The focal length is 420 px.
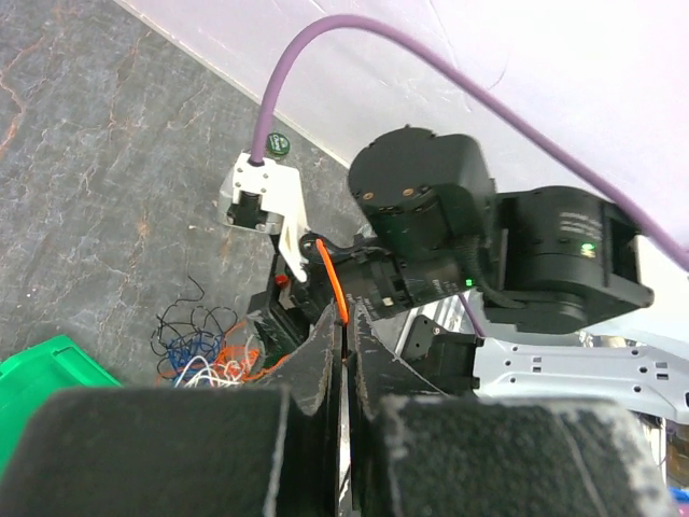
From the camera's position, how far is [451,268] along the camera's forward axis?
25.3 cm

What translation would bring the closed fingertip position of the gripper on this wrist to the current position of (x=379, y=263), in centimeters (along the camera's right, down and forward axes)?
(2.1, -1.7, 12.3)

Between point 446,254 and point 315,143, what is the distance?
48.3cm

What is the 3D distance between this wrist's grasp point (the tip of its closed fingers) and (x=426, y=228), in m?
0.092

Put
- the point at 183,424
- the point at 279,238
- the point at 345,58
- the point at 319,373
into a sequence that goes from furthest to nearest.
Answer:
the point at 345,58 > the point at 279,238 > the point at 319,373 > the point at 183,424

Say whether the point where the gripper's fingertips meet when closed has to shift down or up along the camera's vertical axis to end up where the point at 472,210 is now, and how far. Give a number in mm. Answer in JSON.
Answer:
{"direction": "up", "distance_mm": 43}

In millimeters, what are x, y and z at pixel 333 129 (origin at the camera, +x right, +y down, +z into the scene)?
(-29, -207, 674)

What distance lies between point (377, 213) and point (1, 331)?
1.392 feet

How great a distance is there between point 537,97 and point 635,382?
0.347m

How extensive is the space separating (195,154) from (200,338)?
0.830 ft

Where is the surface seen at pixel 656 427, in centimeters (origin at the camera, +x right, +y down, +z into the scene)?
(58.1, 31.9, 79.6)

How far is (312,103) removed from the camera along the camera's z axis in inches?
26.28

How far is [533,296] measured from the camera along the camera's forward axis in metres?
0.226

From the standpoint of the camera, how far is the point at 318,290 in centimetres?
27.1

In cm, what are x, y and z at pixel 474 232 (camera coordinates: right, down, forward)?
(6.4, -1.4, 22.0)

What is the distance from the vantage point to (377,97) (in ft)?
2.015

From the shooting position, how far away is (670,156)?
20.29 inches

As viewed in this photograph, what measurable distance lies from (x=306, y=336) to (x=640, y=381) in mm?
308

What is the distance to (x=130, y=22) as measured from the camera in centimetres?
60.3

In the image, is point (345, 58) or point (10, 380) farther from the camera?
point (345, 58)

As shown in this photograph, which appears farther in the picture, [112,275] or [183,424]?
[112,275]

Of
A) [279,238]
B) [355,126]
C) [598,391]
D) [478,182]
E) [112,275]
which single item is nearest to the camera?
[478,182]

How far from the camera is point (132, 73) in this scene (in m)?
0.577

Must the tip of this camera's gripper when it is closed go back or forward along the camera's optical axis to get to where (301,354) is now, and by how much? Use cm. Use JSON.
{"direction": "back", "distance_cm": 5.1}

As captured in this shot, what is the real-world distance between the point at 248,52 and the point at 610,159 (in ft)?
1.764

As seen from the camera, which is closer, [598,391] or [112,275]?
[598,391]

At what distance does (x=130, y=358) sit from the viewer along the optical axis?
0.459m
